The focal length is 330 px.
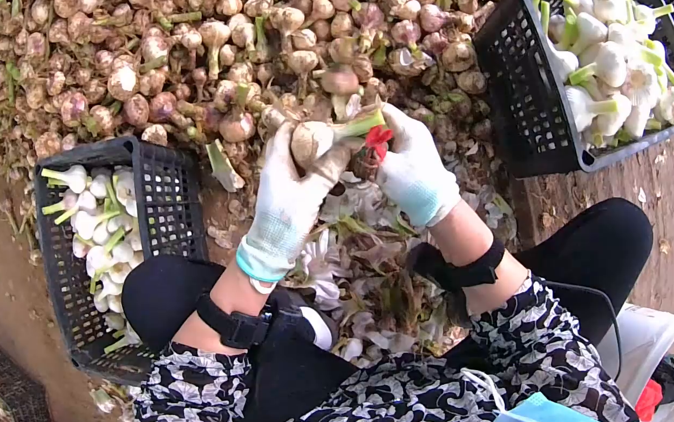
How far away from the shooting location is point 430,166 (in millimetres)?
281

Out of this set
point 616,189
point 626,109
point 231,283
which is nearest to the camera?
point 231,283

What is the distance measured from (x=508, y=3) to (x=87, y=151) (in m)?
0.752

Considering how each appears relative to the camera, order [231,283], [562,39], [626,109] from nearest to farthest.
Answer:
[231,283] → [626,109] → [562,39]

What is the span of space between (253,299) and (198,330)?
2.53 inches

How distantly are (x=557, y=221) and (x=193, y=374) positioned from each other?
0.661 metres

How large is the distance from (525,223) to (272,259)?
21.32 inches

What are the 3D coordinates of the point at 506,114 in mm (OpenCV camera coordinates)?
(322, -168, 548)

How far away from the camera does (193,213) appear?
64.2 cm

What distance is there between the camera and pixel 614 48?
0.287m

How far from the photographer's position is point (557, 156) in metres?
0.417

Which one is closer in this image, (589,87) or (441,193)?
(441,193)

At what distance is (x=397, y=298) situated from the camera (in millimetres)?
624

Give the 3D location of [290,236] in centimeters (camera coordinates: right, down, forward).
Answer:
(-3.8, 2.2, 27.6)

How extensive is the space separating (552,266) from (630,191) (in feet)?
1.315

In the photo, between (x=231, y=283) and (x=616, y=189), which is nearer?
(x=231, y=283)

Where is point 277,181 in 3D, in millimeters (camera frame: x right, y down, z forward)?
(-51, -25, 282)

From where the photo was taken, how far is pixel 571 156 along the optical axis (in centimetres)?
37.0

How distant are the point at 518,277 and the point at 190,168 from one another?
616 mm

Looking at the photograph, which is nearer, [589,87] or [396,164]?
[396,164]

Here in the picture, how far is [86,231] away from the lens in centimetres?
50.1

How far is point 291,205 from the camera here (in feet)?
0.898

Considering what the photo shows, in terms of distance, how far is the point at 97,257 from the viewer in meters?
0.493
